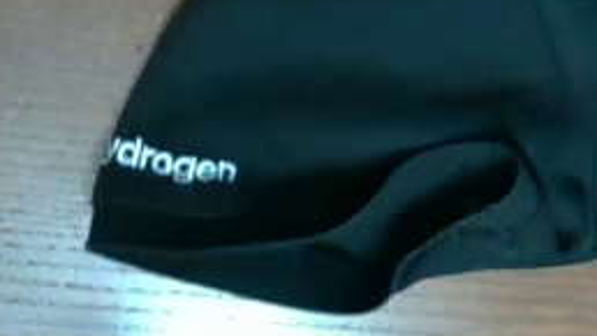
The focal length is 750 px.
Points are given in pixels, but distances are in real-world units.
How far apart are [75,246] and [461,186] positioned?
0.439 ft

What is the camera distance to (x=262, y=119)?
0.251 m

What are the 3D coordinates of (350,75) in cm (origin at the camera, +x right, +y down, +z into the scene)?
(1.7, -3.0, 25.1)

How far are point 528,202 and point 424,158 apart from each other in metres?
0.044

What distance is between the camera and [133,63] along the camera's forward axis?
244 mm

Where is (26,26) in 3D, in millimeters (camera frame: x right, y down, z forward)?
(-83, -42, 238)

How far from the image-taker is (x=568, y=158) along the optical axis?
268 millimetres

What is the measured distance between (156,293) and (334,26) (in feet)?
0.356

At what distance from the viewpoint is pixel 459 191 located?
26.2 centimetres

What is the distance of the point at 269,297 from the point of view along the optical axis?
263 mm

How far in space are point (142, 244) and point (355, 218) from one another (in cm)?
7.3

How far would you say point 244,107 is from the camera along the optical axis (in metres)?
0.250

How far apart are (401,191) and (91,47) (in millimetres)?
111

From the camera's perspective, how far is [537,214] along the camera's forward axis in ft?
0.885

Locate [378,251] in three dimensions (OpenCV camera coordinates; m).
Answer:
(0.028, 0.030, 0.263)

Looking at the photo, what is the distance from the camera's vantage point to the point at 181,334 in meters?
0.267

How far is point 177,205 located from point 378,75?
0.260 ft

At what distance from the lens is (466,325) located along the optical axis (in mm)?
281
